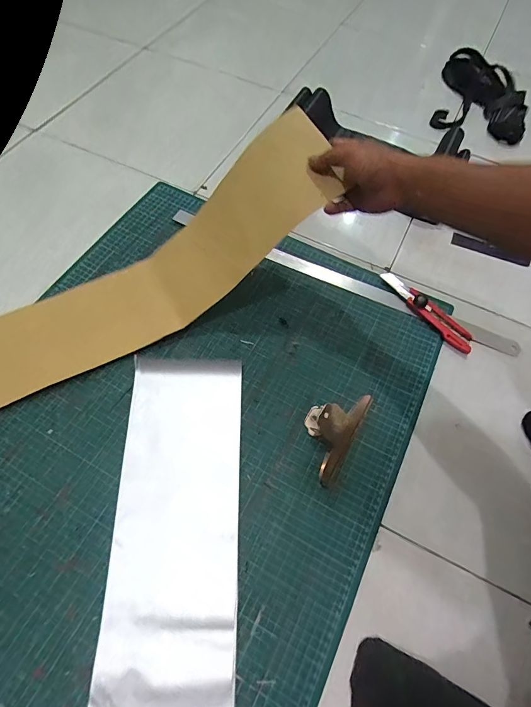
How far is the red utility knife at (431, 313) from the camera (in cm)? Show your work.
Opposite edges: (383, 272), (471, 351)
Actual size parallel to the image plane ≈ 19.5 cm
Apparent size = √((471 − 383)² + (351 − 272)²) = 118 px
Focal length ≈ 370 px
Distance = focal length × actual size / apparent size = 370 × 19.5 / 118 = 61.1 cm
